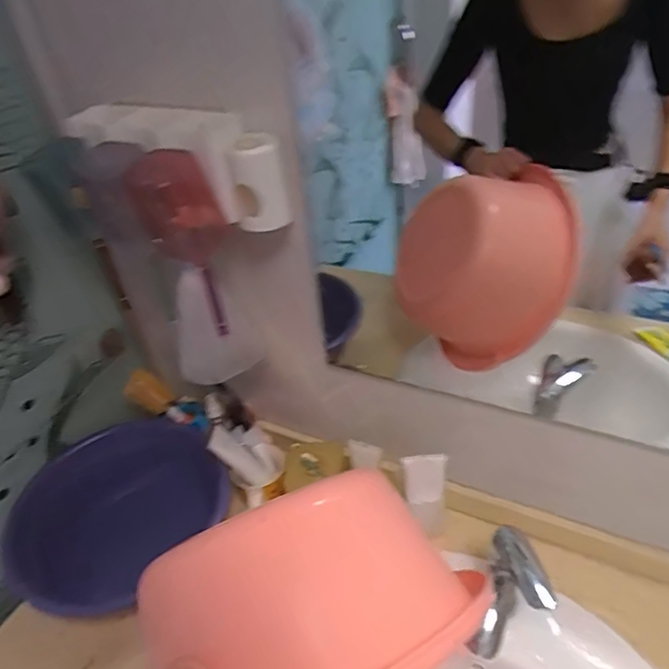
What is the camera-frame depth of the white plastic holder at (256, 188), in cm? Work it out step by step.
Edge pixels: (251, 132), (267, 232)
Actual size across the view ≈ 11.4 cm
Size in the image = sqrt((267 - 251)^2 + (232 - 132)^2) = 101 px
Focal length ≈ 560 px
Distance = focal length * actual size / size in the image = 560 * 11.4 / 101 = 63.2 cm
